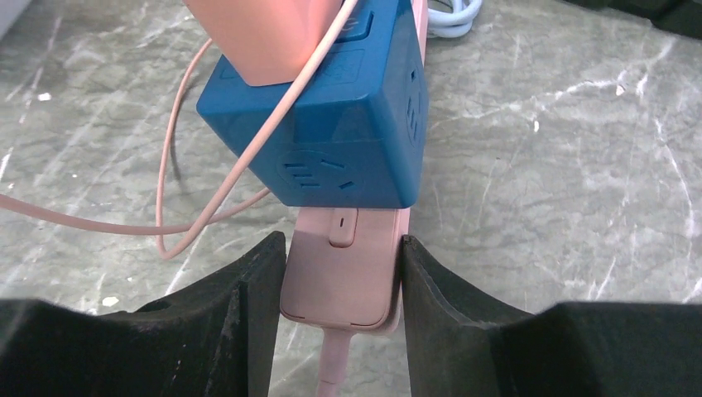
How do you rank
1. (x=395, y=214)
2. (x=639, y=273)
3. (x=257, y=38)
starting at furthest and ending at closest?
(x=639, y=273) → (x=395, y=214) → (x=257, y=38)

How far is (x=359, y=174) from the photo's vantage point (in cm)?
11.6

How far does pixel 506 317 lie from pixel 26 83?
0.313 metres

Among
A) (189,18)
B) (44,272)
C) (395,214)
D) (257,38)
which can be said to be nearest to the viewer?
(257,38)

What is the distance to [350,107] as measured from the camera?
0.091m

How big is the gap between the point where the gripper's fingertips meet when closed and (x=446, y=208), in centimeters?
10.3

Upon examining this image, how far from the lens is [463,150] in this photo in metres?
0.241

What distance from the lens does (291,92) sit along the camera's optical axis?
0.092 meters

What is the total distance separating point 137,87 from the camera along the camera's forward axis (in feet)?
0.781

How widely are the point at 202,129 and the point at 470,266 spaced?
193 mm

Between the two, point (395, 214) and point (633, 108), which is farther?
point (633, 108)

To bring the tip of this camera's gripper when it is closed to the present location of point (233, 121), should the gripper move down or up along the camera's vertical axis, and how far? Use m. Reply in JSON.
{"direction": "up", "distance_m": 0.040}

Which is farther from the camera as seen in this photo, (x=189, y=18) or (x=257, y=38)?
(x=189, y=18)

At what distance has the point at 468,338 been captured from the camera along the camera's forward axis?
0.051 m

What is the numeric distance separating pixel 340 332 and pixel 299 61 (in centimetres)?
9.7

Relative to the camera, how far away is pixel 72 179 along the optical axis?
0.724 ft

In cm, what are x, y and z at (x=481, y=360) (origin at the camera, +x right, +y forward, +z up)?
(1.8, 5.1, -2.3)

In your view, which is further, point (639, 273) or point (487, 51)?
point (487, 51)

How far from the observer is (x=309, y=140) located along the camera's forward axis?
10.5cm

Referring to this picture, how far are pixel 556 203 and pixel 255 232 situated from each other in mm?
195

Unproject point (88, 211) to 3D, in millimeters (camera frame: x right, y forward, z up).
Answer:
(-164, 216, -9)

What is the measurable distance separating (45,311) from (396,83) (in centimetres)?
8.9

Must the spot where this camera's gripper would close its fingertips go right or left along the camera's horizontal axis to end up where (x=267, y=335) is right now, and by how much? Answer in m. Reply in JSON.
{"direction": "left", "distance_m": 0.021}

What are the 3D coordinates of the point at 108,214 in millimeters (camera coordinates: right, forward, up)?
(-152, 217, -11)

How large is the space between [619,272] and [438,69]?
17.9 cm

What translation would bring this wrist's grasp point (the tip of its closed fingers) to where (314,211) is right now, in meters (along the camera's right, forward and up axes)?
(-0.012, -0.004, 0.013)

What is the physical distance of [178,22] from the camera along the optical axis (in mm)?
252
